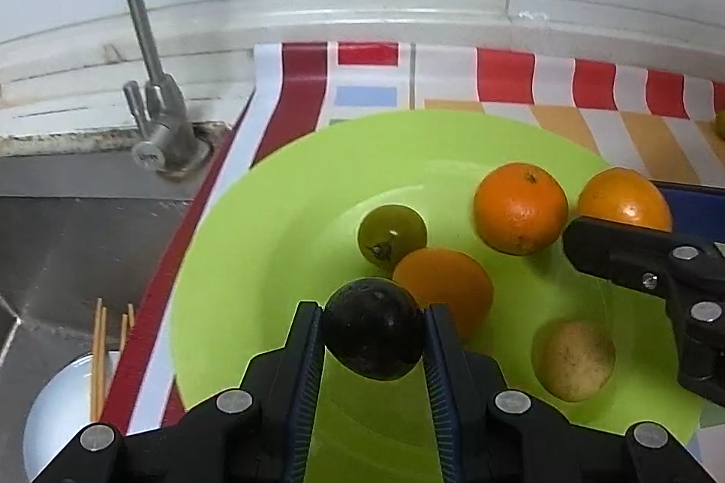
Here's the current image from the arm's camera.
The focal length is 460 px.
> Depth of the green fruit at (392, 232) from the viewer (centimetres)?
Close to 18.2cm.
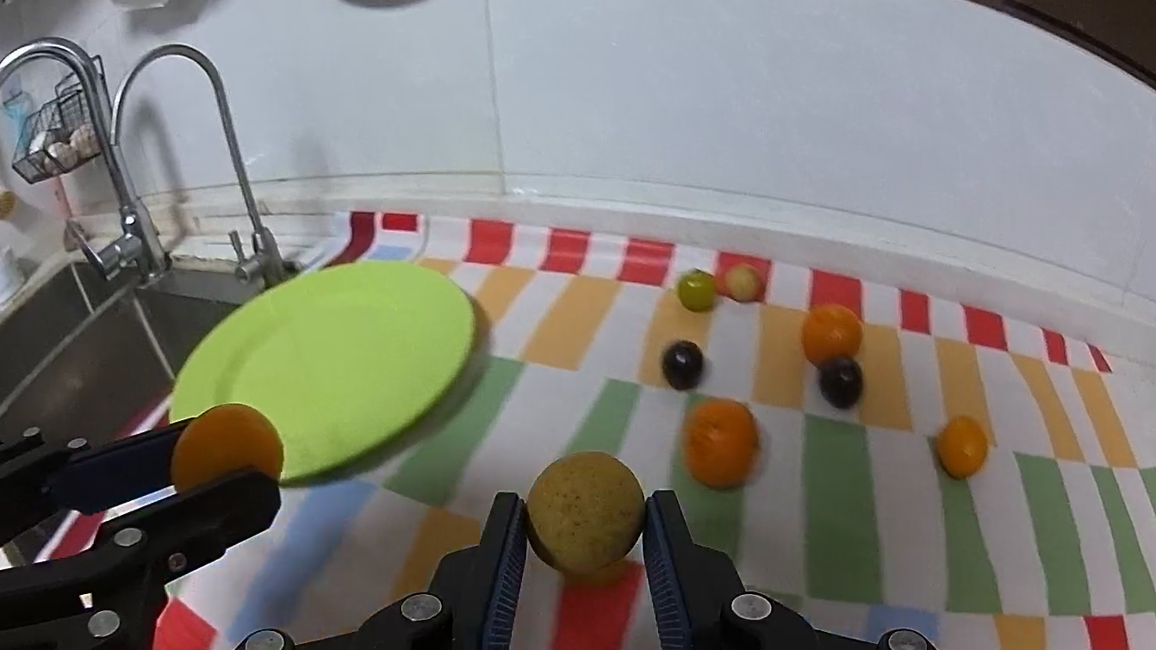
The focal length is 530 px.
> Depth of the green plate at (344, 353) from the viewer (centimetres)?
Close to 33.6cm.
